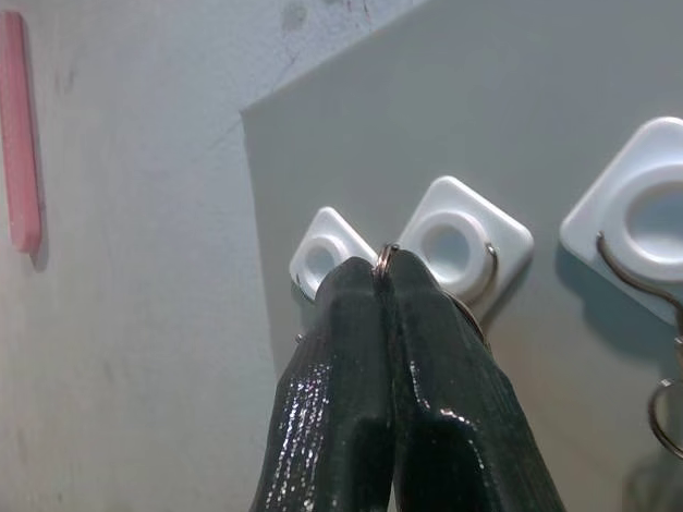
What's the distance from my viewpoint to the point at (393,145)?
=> 6.7in
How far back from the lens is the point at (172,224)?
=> 12.0in
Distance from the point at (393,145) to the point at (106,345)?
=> 14.4in
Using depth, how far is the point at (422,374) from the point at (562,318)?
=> 3.5in
